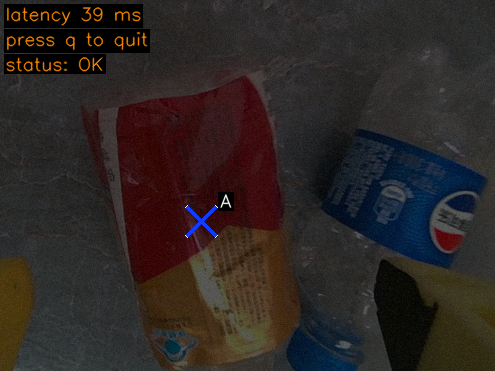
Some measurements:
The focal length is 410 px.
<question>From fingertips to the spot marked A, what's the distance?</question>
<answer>2.3 cm</answer>
